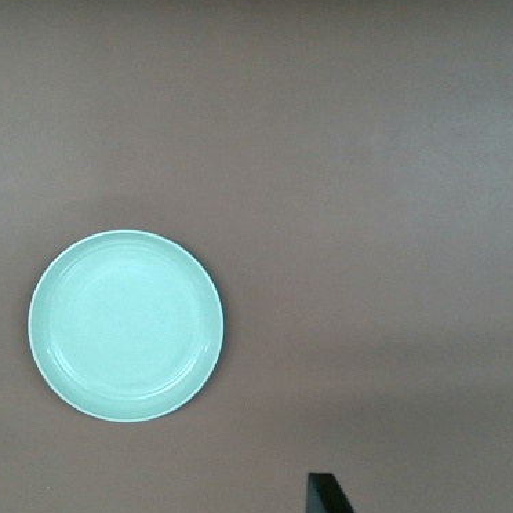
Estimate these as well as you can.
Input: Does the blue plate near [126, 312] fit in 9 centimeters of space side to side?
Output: No.
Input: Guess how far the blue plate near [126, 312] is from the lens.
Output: 56.3 centimeters.
